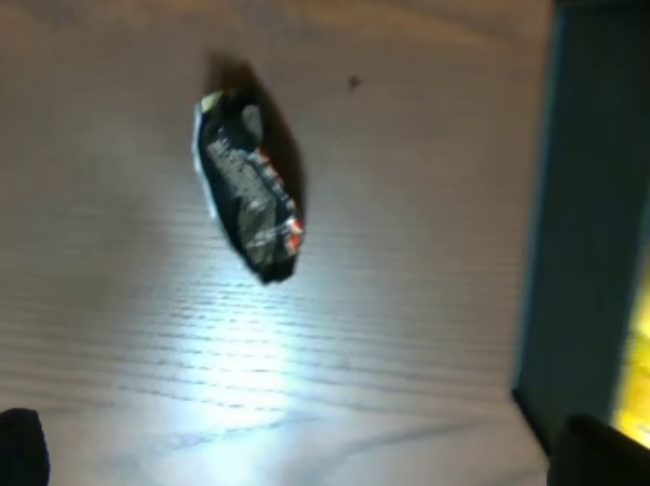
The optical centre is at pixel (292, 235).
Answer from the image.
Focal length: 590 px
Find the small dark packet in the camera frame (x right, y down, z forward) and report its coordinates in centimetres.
[-1.7, -1.2, 23.3]

